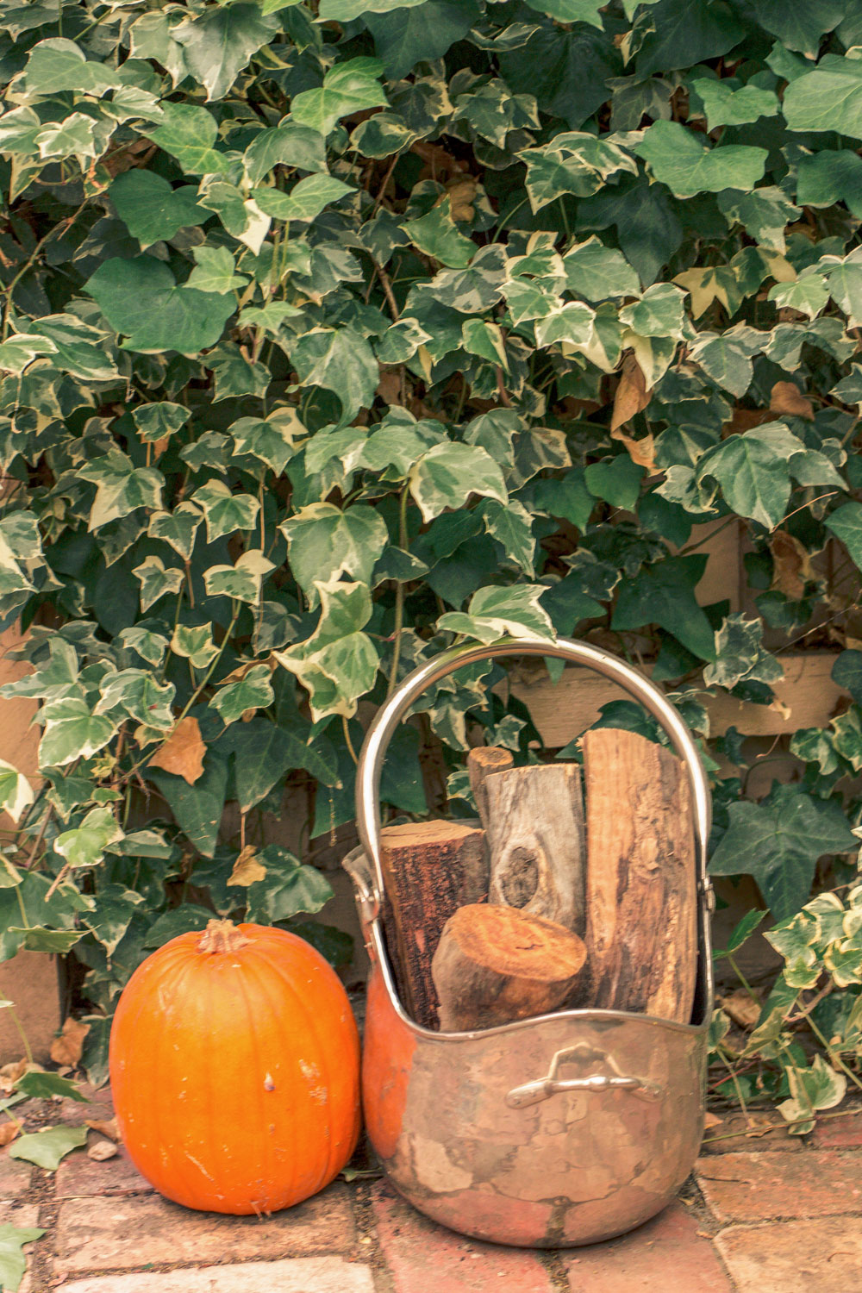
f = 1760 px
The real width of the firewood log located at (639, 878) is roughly 0.08 m.
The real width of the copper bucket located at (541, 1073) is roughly 0.24 m.
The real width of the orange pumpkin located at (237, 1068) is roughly 0.18 m.
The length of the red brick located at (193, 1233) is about 0.22 m.
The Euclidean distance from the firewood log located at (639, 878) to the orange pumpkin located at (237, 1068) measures 0.32 m.
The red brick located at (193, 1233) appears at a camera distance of 1.29 m.
